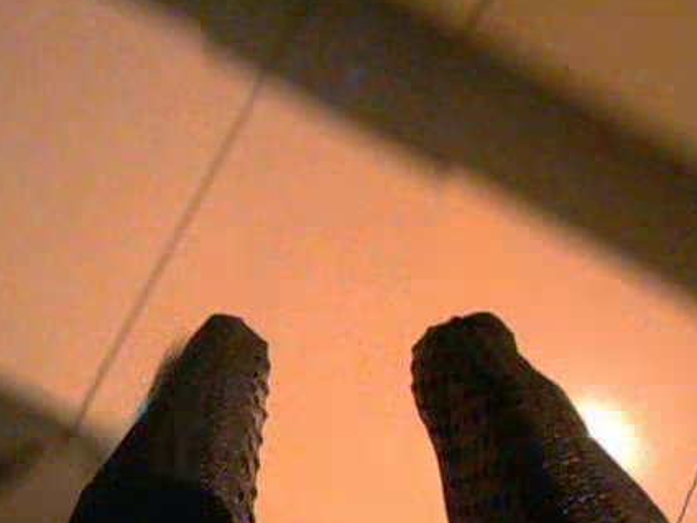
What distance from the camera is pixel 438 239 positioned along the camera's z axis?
0.672 m

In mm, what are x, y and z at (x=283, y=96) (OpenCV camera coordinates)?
(-66, -165, 668)

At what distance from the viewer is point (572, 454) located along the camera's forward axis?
0.217ft

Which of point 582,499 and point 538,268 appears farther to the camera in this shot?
point 538,268

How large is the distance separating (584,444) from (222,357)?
4.4 cm

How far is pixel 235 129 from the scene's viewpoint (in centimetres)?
65.7

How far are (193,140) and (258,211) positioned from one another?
0.312ft

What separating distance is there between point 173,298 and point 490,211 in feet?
1.079

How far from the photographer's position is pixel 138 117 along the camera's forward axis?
64.5 cm

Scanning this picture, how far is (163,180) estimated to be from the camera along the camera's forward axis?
638 mm

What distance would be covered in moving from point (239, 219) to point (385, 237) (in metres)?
0.145

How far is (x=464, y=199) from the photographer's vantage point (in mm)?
683

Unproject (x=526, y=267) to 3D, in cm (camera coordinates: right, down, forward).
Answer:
(18.1, 0.6, 68.8)

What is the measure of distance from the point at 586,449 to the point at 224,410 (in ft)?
0.126

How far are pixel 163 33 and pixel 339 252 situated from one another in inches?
11.03

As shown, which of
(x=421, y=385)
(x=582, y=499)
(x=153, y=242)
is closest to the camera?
(x=582, y=499)

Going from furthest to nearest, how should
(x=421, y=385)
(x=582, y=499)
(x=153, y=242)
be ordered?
(x=153, y=242)
(x=421, y=385)
(x=582, y=499)

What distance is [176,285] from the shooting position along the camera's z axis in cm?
62.3

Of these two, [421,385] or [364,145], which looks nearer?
[421,385]

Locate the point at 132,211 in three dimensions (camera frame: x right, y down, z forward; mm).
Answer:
(-209, -48, 629)

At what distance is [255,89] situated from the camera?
26.18 inches

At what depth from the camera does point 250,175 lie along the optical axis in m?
0.651
